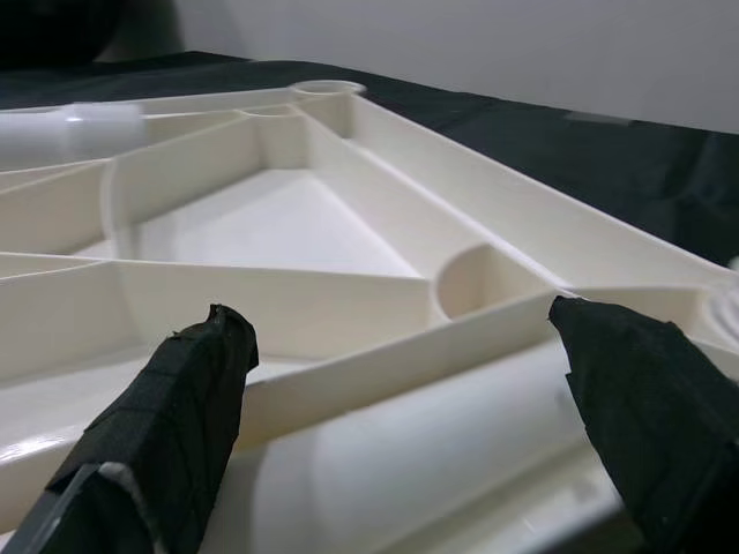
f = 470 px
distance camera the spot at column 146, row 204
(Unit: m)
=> 0.241 meters.
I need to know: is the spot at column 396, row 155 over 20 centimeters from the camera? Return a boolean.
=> True
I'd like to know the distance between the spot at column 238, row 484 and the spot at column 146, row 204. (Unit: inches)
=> 7.8 inches.
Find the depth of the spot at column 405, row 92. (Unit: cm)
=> 57.1 centimeters.
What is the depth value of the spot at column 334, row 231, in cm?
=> 24.2 centimeters.
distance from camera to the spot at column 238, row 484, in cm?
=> 8.4 centimeters.
